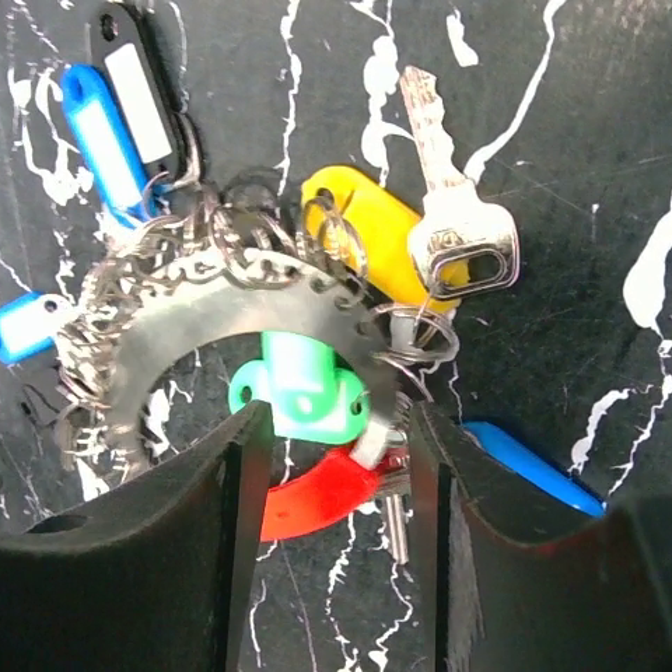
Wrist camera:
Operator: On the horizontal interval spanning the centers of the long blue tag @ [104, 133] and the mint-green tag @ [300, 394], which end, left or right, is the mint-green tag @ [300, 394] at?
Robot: right
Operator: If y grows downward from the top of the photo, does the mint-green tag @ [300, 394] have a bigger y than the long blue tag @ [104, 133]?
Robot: yes
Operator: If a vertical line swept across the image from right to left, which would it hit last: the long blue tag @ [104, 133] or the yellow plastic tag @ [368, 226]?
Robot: the long blue tag
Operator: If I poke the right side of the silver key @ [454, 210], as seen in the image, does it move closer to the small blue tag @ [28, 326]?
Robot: yes
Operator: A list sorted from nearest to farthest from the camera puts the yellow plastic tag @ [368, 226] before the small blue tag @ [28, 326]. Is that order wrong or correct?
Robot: correct
